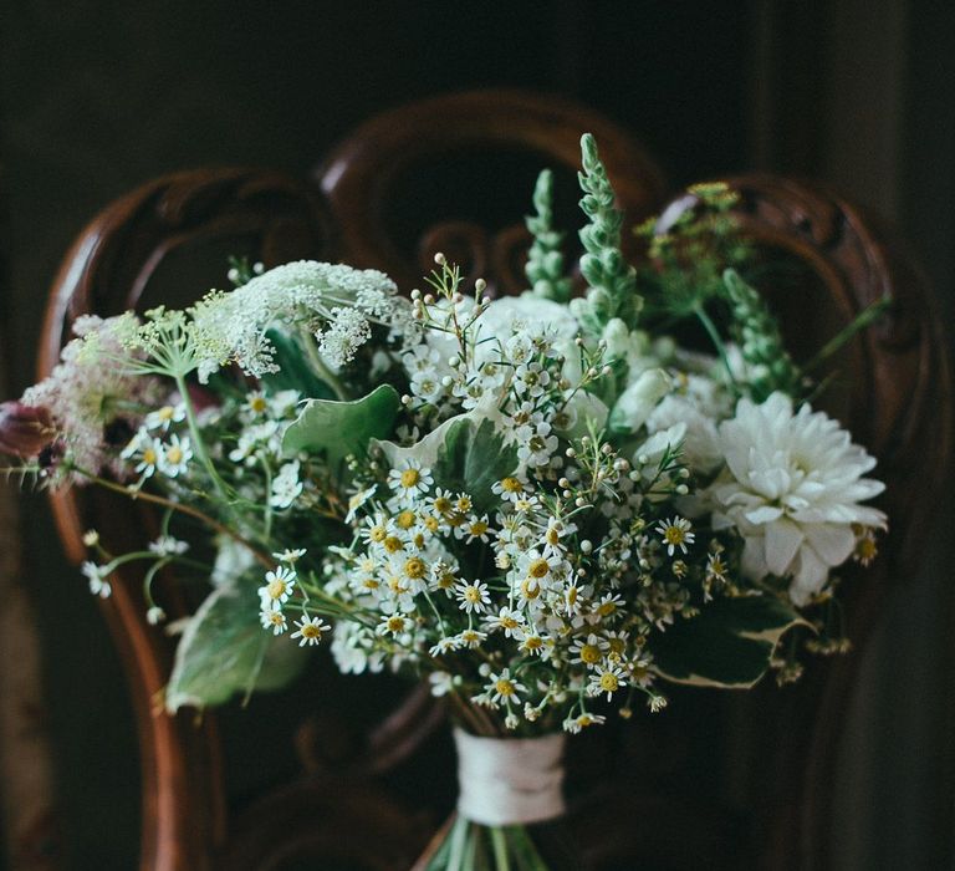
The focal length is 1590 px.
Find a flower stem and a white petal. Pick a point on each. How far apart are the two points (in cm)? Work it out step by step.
Flower stem: pixel (180, 509), depth: about 68.9 cm
White petal: pixel (782, 545), depth: about 64.3 cm
Gap across the image: about 25.2 cm
Depth gap = 68.9 - 64.3 = 4.6 cm
Straight-line distance = sqrt(gap across the image^2 + depth gap^2) = sqrt(25.2^2 + 4.6^2) = 25.6 cm
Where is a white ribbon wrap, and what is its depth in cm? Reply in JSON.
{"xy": [509, 778], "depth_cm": 71.0}
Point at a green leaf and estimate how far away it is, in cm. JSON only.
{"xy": [724, 642], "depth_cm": 64.6}
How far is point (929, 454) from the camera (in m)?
0.76
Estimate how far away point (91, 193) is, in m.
0.90
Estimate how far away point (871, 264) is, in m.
0.77
